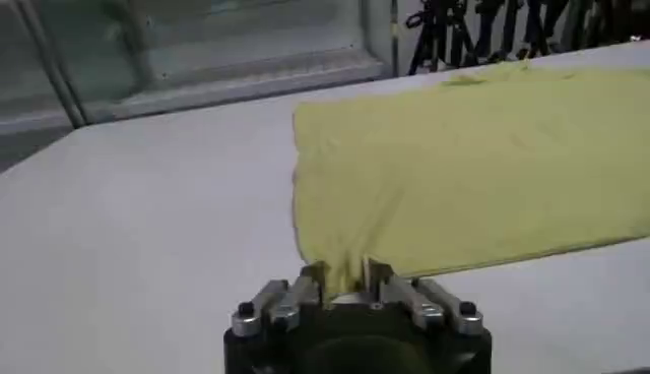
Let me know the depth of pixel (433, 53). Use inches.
46.4 inches

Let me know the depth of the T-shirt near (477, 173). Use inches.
12.8 inches

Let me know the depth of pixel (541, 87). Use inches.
20.0 inches

